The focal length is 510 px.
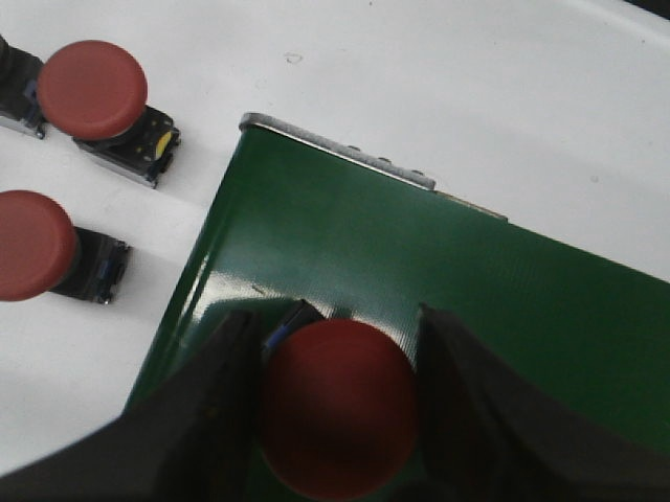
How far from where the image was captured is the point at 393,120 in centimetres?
28.3

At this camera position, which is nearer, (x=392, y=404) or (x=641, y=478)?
(x=641, y=478)

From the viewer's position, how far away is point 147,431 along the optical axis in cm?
7.3

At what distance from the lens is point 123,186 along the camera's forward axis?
0.842ft

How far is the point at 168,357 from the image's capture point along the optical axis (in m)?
0.180

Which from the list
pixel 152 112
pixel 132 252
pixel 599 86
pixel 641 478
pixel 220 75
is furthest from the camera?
pixel 599 86

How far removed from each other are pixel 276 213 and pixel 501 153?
0.153m

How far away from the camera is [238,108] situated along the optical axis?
273mm

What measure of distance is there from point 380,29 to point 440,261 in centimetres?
15.8

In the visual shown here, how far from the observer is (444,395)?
101 millimetres

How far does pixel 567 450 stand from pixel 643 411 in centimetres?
16.1

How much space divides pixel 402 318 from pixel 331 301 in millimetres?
28

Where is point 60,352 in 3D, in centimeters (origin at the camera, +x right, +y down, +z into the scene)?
(-12.7, 5.8, 23.9)

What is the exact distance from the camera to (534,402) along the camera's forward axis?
0.082 metres

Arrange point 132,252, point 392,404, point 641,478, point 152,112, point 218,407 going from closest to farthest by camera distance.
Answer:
1. point 641,478
2. point 218,407
3. point 392,404
4. point 152,112
5. point 132,252

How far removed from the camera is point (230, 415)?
94 millimetres

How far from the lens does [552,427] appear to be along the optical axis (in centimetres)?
7.4

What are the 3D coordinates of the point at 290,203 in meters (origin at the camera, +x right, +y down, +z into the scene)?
(-0.017, -0.009, 0.195)

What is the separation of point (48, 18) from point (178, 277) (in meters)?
0.152

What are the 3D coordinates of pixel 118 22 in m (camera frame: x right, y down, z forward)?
(-0.114, -0.108, 0.273)

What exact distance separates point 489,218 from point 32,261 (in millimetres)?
166

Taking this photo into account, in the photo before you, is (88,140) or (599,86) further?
(599,86)

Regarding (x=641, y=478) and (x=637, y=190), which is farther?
(x=637, y=190)
